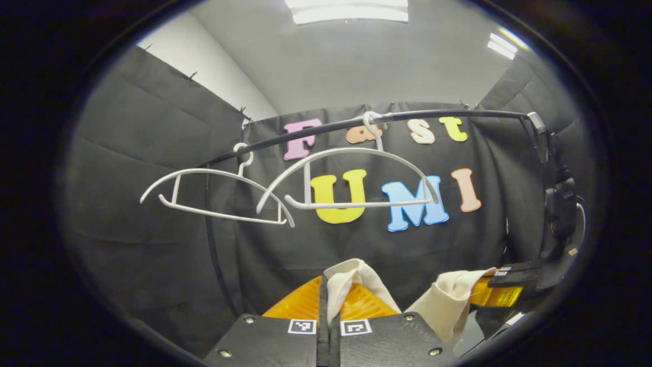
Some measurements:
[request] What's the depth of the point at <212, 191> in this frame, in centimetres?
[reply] 89.5
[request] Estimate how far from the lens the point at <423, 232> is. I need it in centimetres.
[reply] 75.1
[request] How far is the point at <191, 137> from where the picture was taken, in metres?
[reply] 0.791
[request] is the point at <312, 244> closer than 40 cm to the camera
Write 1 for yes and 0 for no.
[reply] 0
